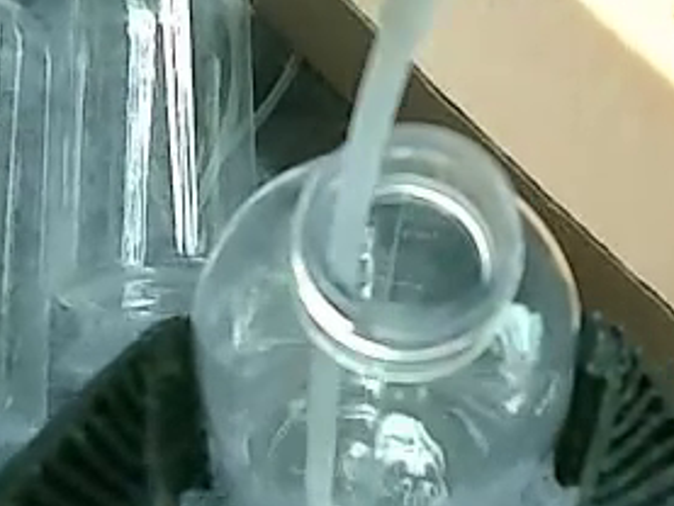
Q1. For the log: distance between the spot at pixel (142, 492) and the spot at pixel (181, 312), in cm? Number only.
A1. 15

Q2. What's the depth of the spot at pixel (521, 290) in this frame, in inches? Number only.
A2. 5

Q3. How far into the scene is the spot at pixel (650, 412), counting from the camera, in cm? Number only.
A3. 11

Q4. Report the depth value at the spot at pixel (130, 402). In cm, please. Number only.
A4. 11

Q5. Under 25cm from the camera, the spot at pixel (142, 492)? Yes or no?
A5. yes

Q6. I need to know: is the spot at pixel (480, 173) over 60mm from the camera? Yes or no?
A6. yes

